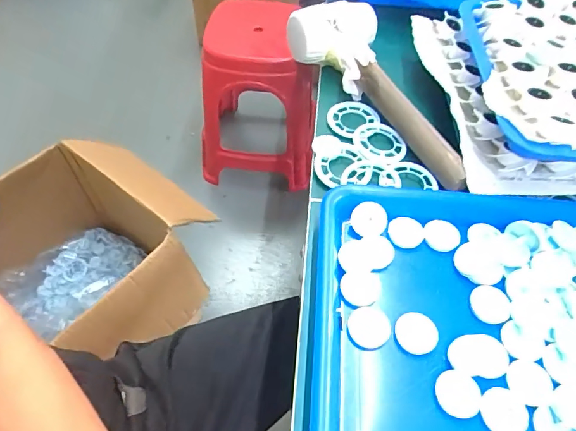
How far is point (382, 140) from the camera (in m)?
0.43
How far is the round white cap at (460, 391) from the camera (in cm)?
29.6
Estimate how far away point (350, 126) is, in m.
0.46
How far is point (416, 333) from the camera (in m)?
0.32
